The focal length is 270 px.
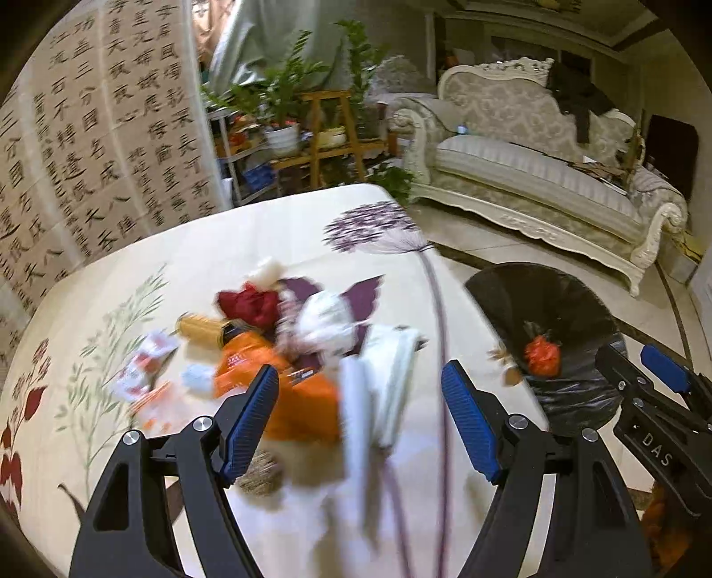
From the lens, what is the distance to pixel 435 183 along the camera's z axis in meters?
1.435

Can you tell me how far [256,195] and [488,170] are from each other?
1.210 m

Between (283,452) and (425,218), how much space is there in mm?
1564

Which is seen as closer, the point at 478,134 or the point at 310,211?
the point at 310,211

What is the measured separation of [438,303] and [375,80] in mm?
3078

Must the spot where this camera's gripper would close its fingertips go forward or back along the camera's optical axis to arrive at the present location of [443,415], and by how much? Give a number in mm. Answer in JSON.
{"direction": "forward", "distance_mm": 21}

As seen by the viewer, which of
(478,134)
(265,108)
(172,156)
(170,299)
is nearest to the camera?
(170,299)

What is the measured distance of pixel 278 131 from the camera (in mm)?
946

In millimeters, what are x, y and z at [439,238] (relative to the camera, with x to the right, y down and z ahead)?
(429, -322, 1387)

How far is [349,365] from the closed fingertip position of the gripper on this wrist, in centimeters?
1.6

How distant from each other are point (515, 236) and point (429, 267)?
1.453 metres

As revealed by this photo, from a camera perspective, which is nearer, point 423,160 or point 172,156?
point 172,156

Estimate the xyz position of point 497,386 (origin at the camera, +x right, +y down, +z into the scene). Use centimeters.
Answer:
(9.3, 5.9, 16.0)

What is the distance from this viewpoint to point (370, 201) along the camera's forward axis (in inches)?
14.03

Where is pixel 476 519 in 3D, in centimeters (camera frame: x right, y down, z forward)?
(6.4, 12.1, 10.2)

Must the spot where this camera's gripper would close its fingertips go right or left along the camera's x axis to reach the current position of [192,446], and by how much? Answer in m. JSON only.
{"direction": "left", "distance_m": 0.047}

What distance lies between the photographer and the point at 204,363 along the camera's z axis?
0.616ft

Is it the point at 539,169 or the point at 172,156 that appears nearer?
the point at 172,156

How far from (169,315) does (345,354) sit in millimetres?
188

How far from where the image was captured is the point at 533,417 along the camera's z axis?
0.139 meters

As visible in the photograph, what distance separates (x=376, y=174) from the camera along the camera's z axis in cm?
138.3

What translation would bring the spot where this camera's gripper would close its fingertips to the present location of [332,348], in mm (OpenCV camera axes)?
(-17, -4, 39)

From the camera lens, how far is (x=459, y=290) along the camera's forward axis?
0.743 ft

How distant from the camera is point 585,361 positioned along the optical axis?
11.25 inches

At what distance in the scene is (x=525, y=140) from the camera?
1369 millimetres

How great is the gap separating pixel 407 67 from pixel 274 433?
4078 millimetres

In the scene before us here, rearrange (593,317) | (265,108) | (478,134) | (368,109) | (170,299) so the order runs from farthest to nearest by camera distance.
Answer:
(478,134)
(368,109)
(265,108)
(593,317)
(170,299)
